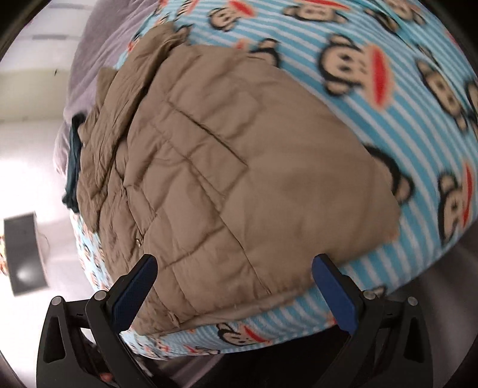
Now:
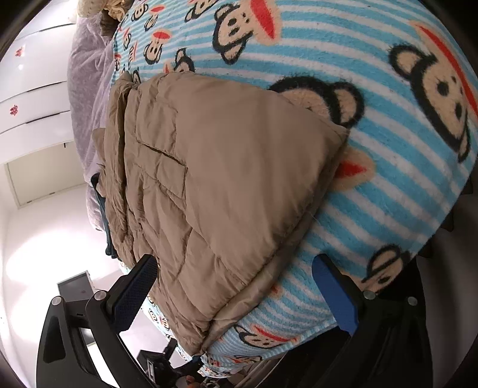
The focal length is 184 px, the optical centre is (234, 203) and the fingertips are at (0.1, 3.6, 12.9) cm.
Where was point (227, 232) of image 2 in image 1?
[284, 250]
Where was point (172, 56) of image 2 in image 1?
[254, 38]
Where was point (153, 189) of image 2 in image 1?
[176, 166]
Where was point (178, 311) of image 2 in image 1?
[158, 298]
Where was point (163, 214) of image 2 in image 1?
[186, 200]
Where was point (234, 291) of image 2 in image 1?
[254, 297]
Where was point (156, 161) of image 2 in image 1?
[199, 140]
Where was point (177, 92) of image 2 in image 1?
[280, 92]
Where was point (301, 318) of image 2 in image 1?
[295, 325]
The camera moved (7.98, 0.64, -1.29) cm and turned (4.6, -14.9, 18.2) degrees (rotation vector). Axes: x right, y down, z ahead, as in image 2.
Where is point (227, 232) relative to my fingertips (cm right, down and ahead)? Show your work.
In image 1: (284, 250)
Lens distortion: small
With the camera's turn undone = (284, 250) rotated by (-4.6, 14.9, -18.2) degrees = (359, 244)
Disparity in x = 359 - 227 = 132 px
Pixels from centre = 359 - 234 = 125 px
Depth = (focal length * move right - pixels from centre * move ahead) / disparity = (184 * 7.98 - 125 * (-1.29)) / 132 = (1468.32 - (-161.25)) / 132 = 1629.57 / 132 = 12.3 cm
Right of the camera = (x - centre x) * depth / focal length = (227 - 234) * 12.3 / 184 = -0.5 cm
Down from the camera = (y - centre y) * depth / focal length = (232 - 203) * 12.3 / 184 = 1.9 cm
From the fingertips = (right, down, depth) - fingertips = (-0.5, 1.9, 12.3) - (0.1, 3.6, 12.9) = (-0.6, -1.7, -0.6) cm
Between the fingers? no
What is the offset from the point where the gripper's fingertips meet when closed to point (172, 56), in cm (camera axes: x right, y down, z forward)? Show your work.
In image 1: (254, 38)
Lens distortion: too large to triangulate
Depth by eye ≈ 16.0 cm
Right of the camera ≈ -7.5 cm
Down from the camera ≈ -17.9 cm
From the fingertips = (right, down, depth) - fingertips = (-7.5, -17.9, 16.0) - (0.1, 3.6, 12.9) = (-7.6, -21.5, 3.1) cm
Between the fingers? no
